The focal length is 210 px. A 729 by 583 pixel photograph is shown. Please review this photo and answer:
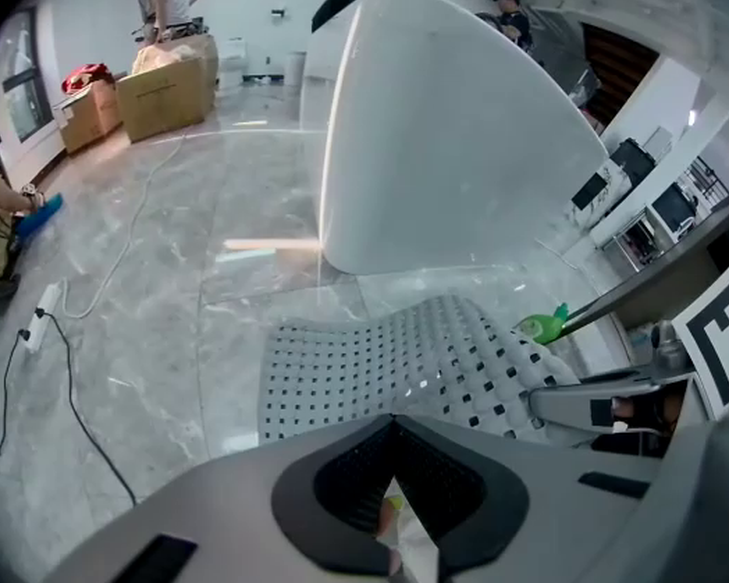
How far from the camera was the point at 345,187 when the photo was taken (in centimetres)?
39.9

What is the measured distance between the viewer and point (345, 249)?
52.1cm

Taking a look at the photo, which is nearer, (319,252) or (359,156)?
(359,156)

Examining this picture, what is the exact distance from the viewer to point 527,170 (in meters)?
0.37

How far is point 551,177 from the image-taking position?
1.290 ft

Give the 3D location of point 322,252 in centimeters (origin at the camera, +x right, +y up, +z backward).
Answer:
(-12.2, 11.2, -60.5)

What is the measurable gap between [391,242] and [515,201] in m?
0.35

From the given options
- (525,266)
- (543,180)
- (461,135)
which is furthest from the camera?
(525,266)

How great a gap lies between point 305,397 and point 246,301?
0.27 metres

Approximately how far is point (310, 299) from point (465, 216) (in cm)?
43.6

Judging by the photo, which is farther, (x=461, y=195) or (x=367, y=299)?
(x=367, y=299)

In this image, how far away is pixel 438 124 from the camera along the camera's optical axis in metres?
0.28

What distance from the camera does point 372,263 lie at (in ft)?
1.83

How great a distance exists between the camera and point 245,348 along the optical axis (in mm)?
419

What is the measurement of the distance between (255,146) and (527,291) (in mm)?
1449

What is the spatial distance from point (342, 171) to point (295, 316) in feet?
1.06

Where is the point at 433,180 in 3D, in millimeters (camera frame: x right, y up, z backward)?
(128, 219, -372)

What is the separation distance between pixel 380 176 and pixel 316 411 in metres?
0.45

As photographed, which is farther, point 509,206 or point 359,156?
point 509,206

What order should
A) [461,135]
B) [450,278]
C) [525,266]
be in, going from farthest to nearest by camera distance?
[525,266] > [450,278] > [461,135]

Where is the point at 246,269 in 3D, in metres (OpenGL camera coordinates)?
(-0.309, 0.062, -0.528)

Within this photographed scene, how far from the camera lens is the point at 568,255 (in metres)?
1.08

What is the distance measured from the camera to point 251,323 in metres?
0.45
